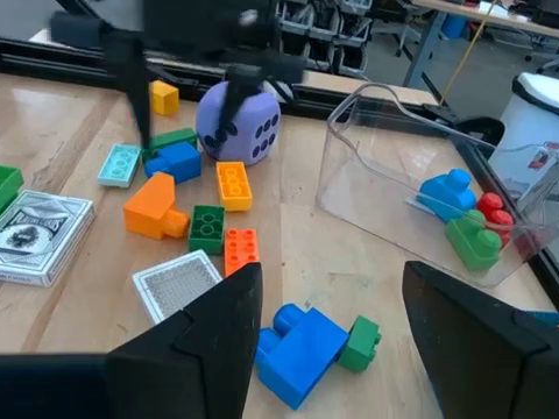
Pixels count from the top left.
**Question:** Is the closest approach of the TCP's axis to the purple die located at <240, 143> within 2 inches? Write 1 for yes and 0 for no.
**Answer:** 0

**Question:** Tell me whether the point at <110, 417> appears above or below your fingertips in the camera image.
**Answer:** Below.

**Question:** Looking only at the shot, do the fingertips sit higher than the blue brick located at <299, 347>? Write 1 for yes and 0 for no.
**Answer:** 1.

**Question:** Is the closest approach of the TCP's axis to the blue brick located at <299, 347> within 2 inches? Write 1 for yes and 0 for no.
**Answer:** 0

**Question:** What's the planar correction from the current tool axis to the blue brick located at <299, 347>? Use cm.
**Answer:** 0.8 centimetres left / 14.0 centimetres down.

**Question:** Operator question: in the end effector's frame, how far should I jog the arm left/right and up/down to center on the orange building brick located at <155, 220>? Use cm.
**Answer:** 14.3 centimetres left / 7.6 centimetres down.

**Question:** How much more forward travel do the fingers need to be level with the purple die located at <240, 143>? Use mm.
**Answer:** Approximately 353 millimetres.

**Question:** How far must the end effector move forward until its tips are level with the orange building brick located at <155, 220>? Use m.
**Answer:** Approximately 0.231 metres.

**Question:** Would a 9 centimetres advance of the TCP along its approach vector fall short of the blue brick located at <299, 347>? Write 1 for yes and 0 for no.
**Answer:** 1

